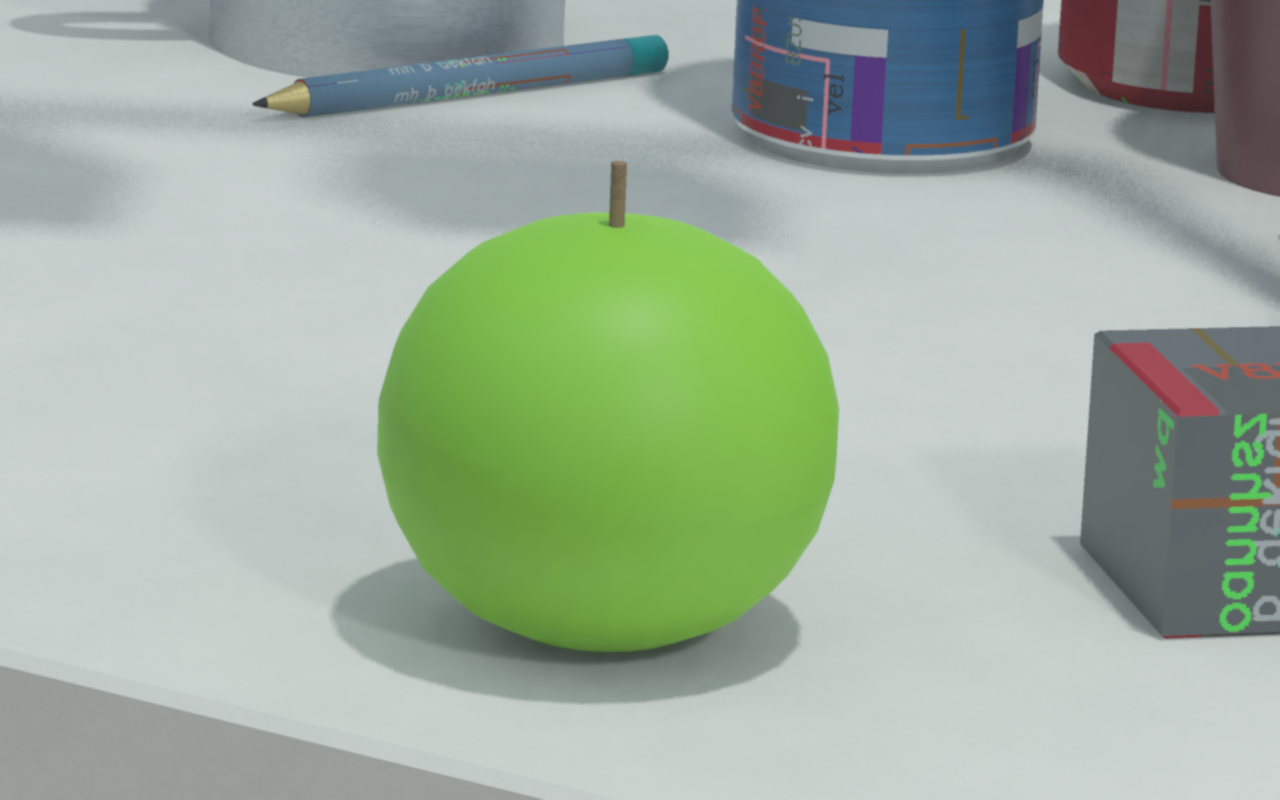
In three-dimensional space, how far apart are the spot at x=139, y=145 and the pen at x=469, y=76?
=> 8.4 cm
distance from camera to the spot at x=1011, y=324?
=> 102.5 cm
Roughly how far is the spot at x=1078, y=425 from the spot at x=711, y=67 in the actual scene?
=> 26.8 cm
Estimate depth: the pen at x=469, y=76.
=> 117.3 cm
